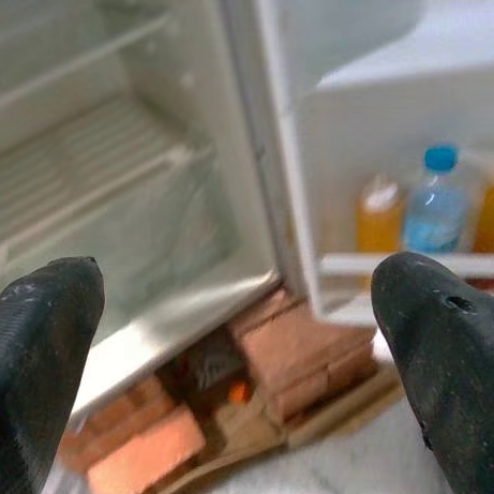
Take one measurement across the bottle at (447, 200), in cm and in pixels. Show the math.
Physical size ~ 5.9 cm
Opposite edges: (411, 194), (468, 204)
Size in the image = sqrt((468 - 411)**2 + (204 - 194)**2) = 58 px
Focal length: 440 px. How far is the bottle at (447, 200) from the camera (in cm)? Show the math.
Distance = focal length * physical size / size in the image = 440 * 5.9 / 58 = 44.8 cm
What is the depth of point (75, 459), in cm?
72.3
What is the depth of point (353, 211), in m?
0.506
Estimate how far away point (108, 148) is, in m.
0.638
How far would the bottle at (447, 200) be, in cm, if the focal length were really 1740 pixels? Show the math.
Distance = focal length * physical size / size in the image = 1740 * 5.9 / 58 = 177.0 cm
